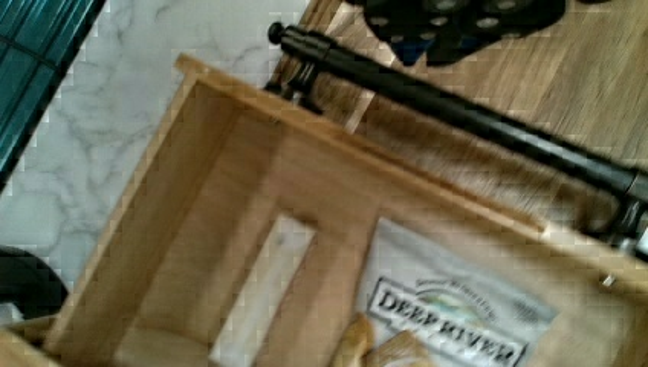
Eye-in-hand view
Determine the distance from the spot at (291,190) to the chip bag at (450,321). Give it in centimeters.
The distance is about 15.5 centimeters.
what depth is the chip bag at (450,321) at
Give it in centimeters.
Estimated at 31.6 centimeters.
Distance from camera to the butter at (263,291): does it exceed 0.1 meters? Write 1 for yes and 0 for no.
1
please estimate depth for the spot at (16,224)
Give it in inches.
18.0 inches.
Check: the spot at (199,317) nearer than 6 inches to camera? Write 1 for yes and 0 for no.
0
